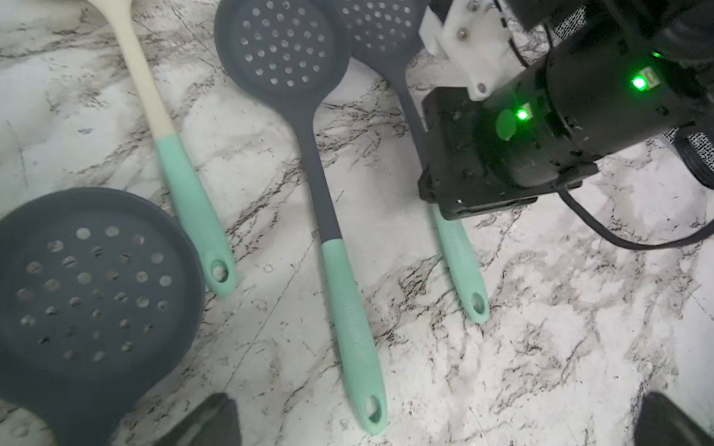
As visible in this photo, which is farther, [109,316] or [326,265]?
[326,265]

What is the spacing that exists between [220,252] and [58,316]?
0.254 ft

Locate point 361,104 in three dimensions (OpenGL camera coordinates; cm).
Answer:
(0.6, 9.5, -36.0)

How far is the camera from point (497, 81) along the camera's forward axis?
0.201m

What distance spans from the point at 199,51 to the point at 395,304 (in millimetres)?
245

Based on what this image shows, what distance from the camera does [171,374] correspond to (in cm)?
25.8

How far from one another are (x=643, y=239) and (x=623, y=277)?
48mm

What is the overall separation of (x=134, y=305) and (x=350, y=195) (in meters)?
0.142

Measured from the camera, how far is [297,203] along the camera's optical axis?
312 millimetres

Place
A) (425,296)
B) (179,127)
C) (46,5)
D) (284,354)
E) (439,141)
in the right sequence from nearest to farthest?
1. (439,141)
2. (284,354)
3. (425,296)
4. (179,127)
5. (46,5)

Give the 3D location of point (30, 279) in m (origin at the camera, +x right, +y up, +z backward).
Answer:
(-0.153, -0.023, -0.240)

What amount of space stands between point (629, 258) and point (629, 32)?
0.261m

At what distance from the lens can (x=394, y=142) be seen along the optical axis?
346 mm

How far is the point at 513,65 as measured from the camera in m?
0.194

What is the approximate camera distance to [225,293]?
0.907ft

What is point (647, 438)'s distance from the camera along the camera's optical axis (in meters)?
0.085

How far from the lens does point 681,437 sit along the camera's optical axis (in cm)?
7.4

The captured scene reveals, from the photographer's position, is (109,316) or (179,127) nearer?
(109,316)

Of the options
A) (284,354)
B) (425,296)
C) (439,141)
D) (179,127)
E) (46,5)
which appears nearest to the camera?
(439,141)

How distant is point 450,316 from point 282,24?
24.3 centimetres

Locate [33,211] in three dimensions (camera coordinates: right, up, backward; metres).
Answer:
(-0.150, 0.008, -0.233)

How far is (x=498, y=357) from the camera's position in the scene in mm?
284

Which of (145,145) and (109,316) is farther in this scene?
(145,145)
